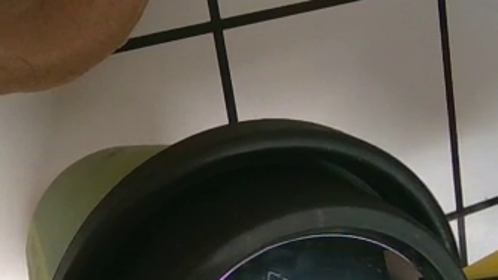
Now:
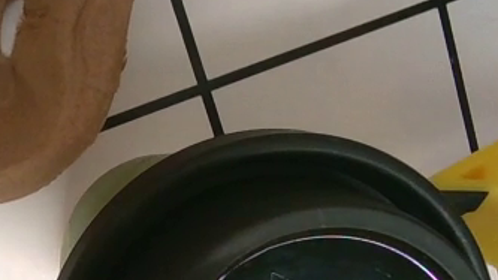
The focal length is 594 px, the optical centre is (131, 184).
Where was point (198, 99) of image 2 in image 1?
[209, 36]
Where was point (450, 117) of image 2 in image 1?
[436, 91]
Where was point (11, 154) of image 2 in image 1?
[38, 45]
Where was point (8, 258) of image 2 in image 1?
[3, 171]
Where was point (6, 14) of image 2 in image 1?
out of view
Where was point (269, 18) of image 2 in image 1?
out of view
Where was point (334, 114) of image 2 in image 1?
[334, 71]
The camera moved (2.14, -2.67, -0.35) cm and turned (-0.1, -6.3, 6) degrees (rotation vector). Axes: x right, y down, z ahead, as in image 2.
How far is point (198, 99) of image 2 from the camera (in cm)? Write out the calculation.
Same point in image 1: (209, 36)
Lens distortion: small
With the camera's turn undone = (209, 36) rotated by (0.1, 6.3, -6) degrees = (260, 21)
Disparity in y = 21 − 99 = -78 px
Pixels from centre = 21 − 184 = -163 px
Depth = (focal length × move down − pixels from centre × move ahead) ÷ disparity = (594 × (-2.67) − (-163) × (-0.35)) ÷ (-78) = (-1585.98 − 57.05) ÷ (-78) = -1643.03 ÷ (-78) = 21.1 cm
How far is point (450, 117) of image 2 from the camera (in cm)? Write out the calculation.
Same point in image 1: (436, 91)
Lens distortion: small
With the camera's turn undone = (436, 91) rotated by (0.1, 6.3, -6) degrees = (511, 47)
Disparity in y = 47 − 117 = -70 px
Pixels from centre = 47 − 184 = -137 px
Depth = (focal length × move down − pixels from centre × move ahead) ÷ disparity = (594 × (-2.67) − (-137) × (-0.35)) ÷ (-70) = (-1585.98 − 47.95) ÷ (-70) = -1633.93 ÷ (-70) = 23.3 cm
